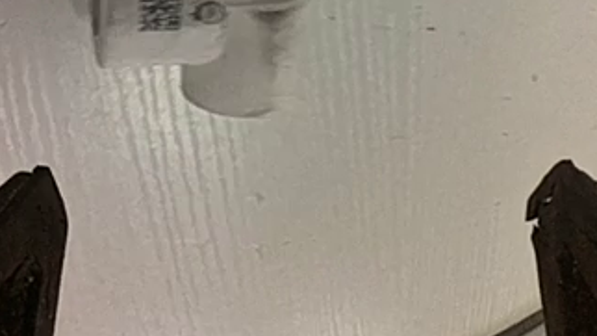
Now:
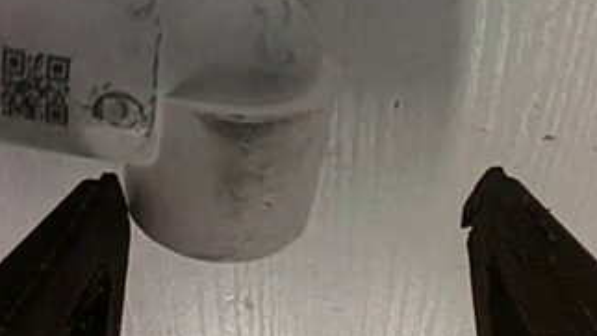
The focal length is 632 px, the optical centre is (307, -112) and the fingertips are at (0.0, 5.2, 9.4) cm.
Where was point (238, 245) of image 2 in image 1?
[274, 101]
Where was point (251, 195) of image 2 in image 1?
[279, 61]
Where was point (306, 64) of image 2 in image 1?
out of view
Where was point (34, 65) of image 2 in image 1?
out of view
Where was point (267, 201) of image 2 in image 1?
[287, 65]
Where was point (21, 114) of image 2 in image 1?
[150, 27]
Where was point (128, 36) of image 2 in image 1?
out of view
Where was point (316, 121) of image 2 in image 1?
[306, 9]
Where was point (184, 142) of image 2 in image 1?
[238, 34]
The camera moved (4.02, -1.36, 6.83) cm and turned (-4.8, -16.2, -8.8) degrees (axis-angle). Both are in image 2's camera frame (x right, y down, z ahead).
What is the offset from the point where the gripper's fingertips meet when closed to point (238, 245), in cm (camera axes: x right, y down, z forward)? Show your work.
Same point in image 1: (274, 101)
Lens distortion: too large to triangulate
Depth ≈ 8.6 cm
Right of the camera ≈ -1.1 cm
Down from the camera ≈ 5.5 cm
Offset = (right, down, depth) - fingertips = (-1.1, 5.5, 8.6) - (0.0, 5.2, 9.4) = (-1.1, 0.3, -0.8) cm
Between the fingers? yes
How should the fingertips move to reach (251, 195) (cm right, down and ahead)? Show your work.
Same point in image 1: (279, 61)
Lens distortion: noticeable, but triangulation still works here
Corrected for the turn = (279, 61) rotated by (4.8, 16.2, 8.8) degrees = (436, 16)
Parallax in x = 436 - 251 = 185 px
Pixels from centre = 436 - 307 = 129 px
Depth = (focal length × move right - pixels from centre × move ahead) / parallax = (632 × 4.02 - 129 × 6.83) / 185 = (2540.64 - 881.07) / 185 = 1659.57 / 185 = 9.0 cm
Right of the camera ≈ -0.9 cm
Down from the camera ≈ 4.7 cm
Offset = (right, down, depth) - fingertips = (-0.9, 4.7, 9.0) - (0.0, 5.2, 9.4) = (-0.9, -0.5, -0.4) cm
Between the fingers? yes
